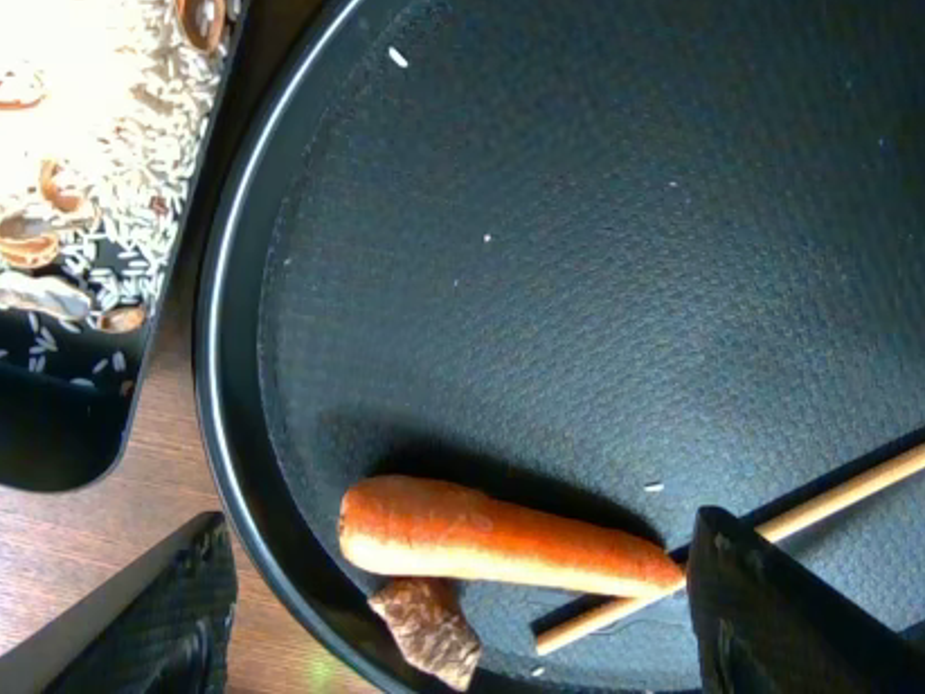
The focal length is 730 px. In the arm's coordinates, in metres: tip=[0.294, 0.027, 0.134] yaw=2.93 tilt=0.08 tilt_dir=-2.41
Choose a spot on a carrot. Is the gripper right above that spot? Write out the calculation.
Carrot: pixel (424, 526)
Spot straight below the gripper: (443, 221)
Gap right in the picture ≈ -0.007 m
Gap up in the picture ≈ -0.099 m
Picture right, in the arm's axes = (cos(yaw), sin(yaw)) = (cos(2.93), sin(2.93)) = (-0.978, 0.210)
Picture up, in the arm's axes = (-sin(yaw), cos(yaw)) = (-0.210, -0.978)
Move = gap right × picture right + gap up × picture up = -0.007 × (-0.978, 0.210) + (-0.099) × (-0.210, -0.978) = (0.028, 0.095) m
New position = tip + move = (0.294, 0.027) + (0.028, 0.095) = (0.322, 0.122) m
Distance to move = √(0.028² + 0.095²) = 0.099 m
Lined up (within 0.02 m)? 0.099 ≥ 0.02, so no
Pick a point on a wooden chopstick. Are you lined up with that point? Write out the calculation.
Wooden chopstick: pixel (887, 472)
Spot straight below the gripper: (443, 221)
Gap right in the picture ≈ 0.170 m
Gap up in the picture ≈ -0.102 m
Picture right, in the arm's axes = (cos(yaw), sin(yaw)) = (cos(2.93), sin(2.93)) = (-0.978, 0.210)
Picture up, in the arm's axes = (-sin(yaw), cos(yaw)) = (-0.210, -0.978)
Move = gap right × picture right + gap up × picture up = 0.170 × (-0.978, 0.210) + (-0.102) × (-0.210, -0.978) = (-0.145, 0.135) m
New position = tip + move = (0.294, 0.027) + (-0.145, 0.135) = (0.149, 0.162) m
Distance to move = √((-0.145)² + 0.135²) = 0.198 m
Lined up (within 0.02 m)? 0.198 ≥ 0.02, so no
